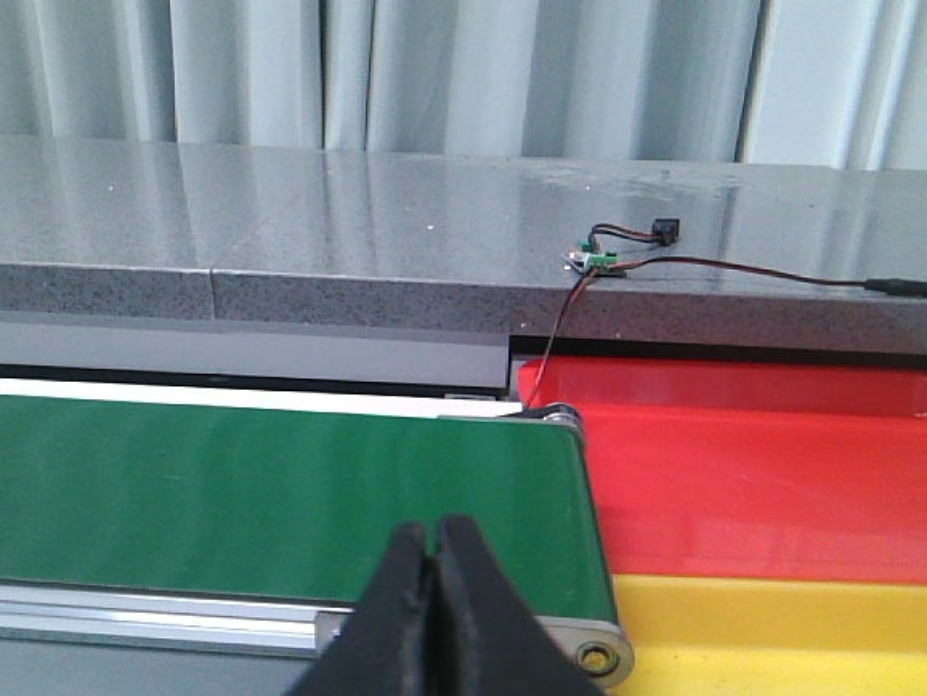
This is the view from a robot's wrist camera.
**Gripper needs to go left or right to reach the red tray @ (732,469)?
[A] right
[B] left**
A

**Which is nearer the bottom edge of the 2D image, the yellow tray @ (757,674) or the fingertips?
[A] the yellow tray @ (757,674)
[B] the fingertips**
A

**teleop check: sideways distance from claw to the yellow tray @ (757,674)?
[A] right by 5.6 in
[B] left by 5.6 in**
A

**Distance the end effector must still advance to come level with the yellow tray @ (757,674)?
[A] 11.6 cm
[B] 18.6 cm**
B

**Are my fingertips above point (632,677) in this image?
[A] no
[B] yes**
B

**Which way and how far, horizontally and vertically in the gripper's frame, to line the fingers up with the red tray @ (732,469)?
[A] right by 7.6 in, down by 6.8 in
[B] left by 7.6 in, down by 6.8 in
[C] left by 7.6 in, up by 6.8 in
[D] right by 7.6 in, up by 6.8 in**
A

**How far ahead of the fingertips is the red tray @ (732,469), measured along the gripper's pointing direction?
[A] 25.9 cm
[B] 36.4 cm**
B

